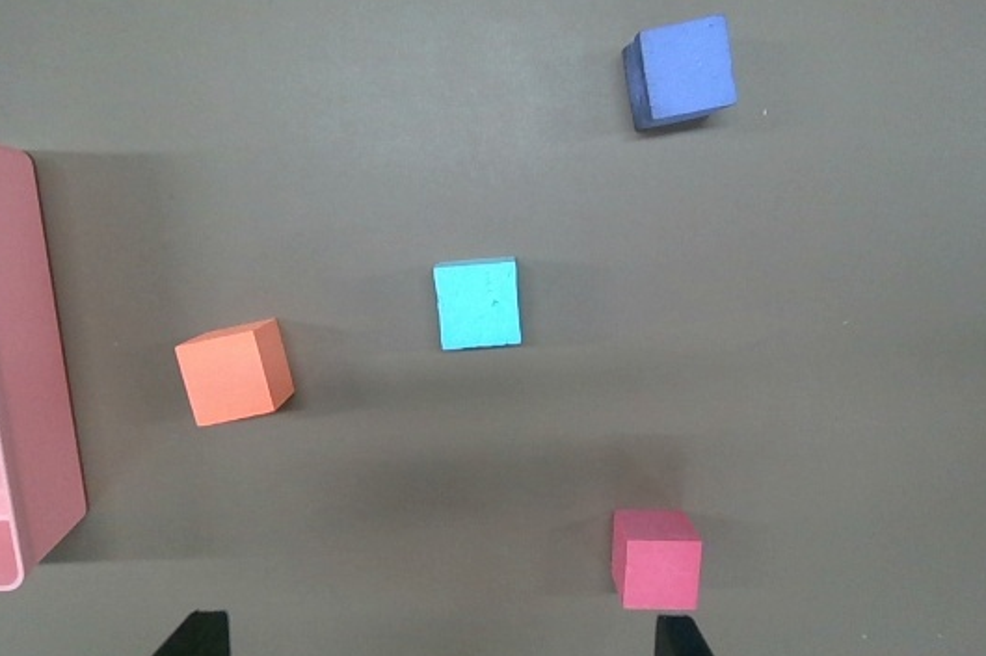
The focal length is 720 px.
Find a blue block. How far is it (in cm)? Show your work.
Pixel: (678, 64)
Edges: (670, 25), (689, 120)
Size in pixels = sqrt((689 - 670)^2 + (120 - 25)^2) = 97 px
Actual size ≈ 6.2 cm
Depth = focal length * actual size / size in pixels = 720 * 6.2 / 97 = 46.0 cm
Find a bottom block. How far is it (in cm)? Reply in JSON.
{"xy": [657, 541], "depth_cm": 55.3}
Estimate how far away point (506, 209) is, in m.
0.558
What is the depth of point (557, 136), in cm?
54.7
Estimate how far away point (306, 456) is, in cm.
59.7
